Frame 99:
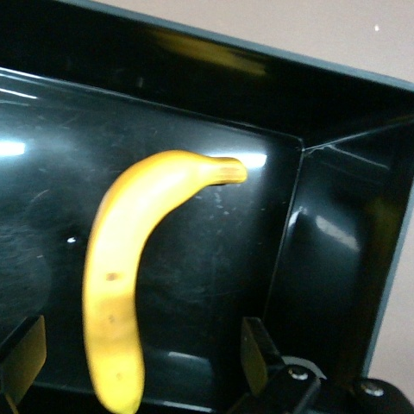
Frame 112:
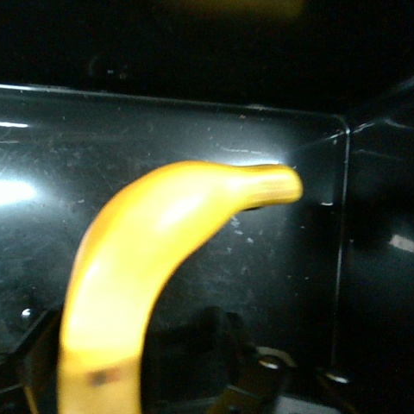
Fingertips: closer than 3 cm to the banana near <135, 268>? No.
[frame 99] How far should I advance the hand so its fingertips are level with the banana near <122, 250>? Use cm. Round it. 4 cm.
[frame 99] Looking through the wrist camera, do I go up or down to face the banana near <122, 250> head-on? Up.
